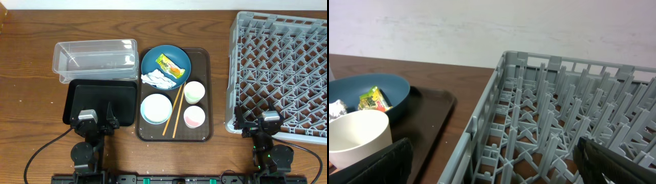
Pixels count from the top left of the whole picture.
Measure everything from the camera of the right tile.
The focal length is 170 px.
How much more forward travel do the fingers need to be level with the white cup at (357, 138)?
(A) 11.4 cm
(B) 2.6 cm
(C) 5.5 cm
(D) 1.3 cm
A
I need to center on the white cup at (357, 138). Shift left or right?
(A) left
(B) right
A
